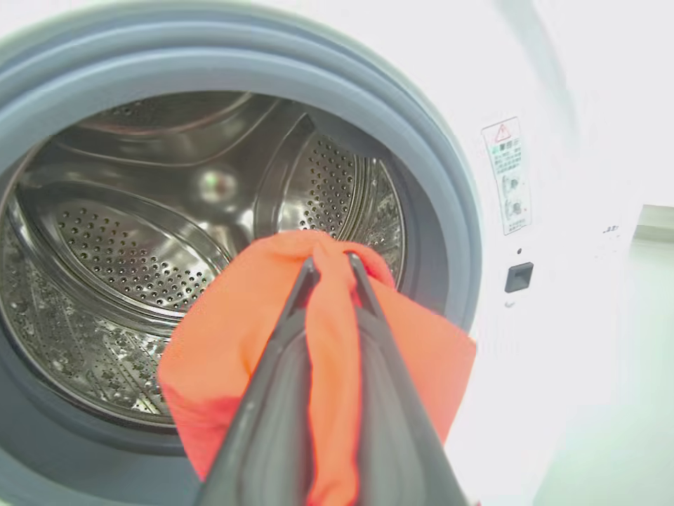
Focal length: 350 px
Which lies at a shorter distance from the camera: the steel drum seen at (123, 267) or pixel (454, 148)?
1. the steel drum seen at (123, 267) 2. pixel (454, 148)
2.

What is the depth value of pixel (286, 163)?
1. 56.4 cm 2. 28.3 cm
1.

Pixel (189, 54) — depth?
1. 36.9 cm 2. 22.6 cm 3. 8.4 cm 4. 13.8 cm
4.

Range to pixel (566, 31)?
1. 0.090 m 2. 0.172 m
2.

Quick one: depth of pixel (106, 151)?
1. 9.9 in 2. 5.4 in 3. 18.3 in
3.

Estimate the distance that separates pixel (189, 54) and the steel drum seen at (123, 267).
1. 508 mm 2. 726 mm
1.

